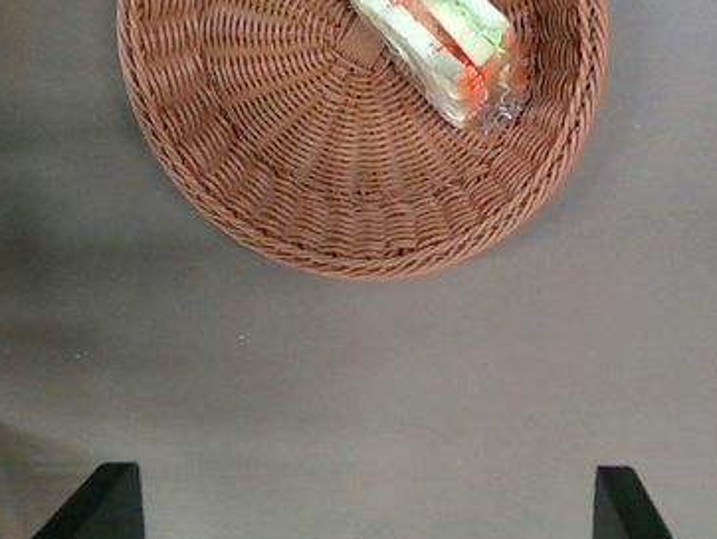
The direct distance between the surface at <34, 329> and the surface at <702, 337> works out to 0.508 m.
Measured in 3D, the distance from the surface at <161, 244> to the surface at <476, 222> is 0.239 m.
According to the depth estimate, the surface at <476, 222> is 0.486 m from the camera.
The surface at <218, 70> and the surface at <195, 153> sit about 0.058 m from each other.
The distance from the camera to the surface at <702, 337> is 0.545 m.
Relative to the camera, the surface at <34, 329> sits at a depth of 0.625 m.
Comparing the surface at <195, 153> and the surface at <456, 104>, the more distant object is the surface at <195, 153>.
